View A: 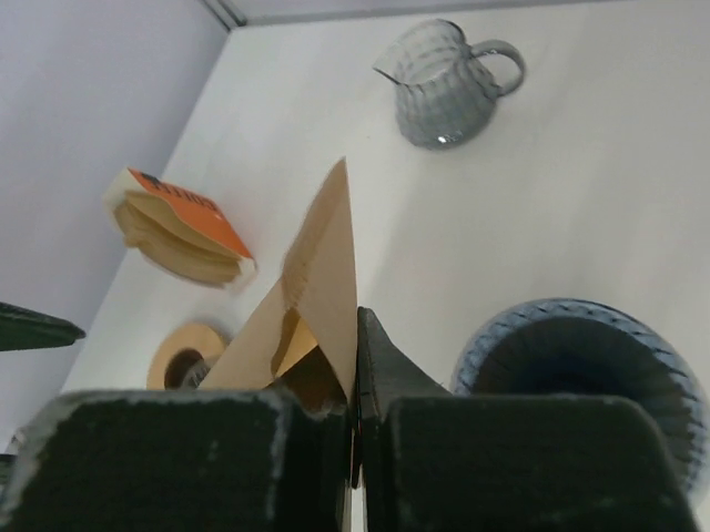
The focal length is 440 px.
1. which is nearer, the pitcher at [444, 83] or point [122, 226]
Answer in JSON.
{"value": "pitcher at [444, 83]"}
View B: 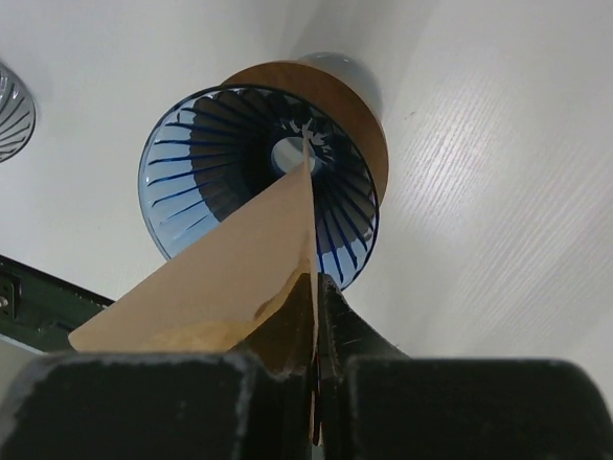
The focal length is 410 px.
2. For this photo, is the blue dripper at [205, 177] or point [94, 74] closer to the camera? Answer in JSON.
{"value": "blue dripper at [205, 177]"}
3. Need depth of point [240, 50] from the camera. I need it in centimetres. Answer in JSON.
{"value_cm": 31.6}
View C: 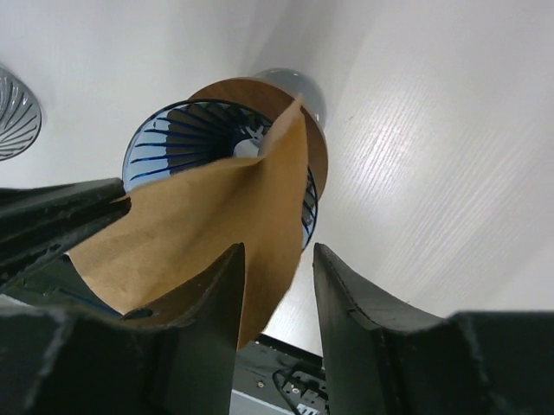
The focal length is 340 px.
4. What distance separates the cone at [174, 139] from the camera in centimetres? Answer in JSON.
{"value_cm": 16.8}
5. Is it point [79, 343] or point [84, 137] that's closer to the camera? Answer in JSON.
{"value": "point [79, 343]"}
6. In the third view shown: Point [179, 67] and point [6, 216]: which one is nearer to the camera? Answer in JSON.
{"value": "point [6, 216]"}
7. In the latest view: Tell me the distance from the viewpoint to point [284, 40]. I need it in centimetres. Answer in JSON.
{"value_cm": 29.6}
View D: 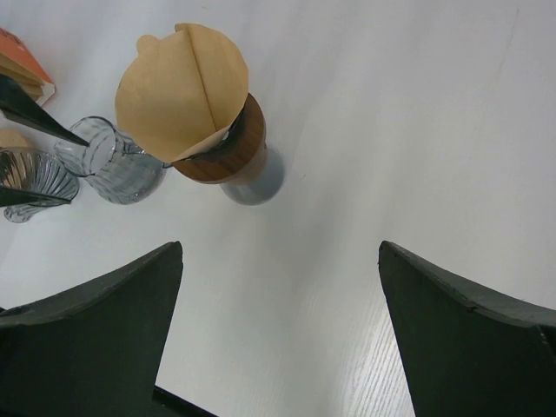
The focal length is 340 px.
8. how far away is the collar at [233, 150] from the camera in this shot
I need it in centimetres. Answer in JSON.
{"value_cm": 30.6}
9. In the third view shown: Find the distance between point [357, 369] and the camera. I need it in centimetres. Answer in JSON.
{"value_cm": 6.4}
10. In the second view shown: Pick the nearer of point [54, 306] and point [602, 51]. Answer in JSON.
{"value": "point [602, 51]"}
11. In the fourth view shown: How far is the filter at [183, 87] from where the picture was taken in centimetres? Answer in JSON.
{"value_cm": 28.3}
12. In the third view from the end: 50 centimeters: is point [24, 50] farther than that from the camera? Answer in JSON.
{"value": false}
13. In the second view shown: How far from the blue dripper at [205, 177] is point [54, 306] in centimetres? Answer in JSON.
{"value_cm": 41.2}
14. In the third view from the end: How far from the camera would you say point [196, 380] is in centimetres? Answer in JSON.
{"value_cm": 3.3}
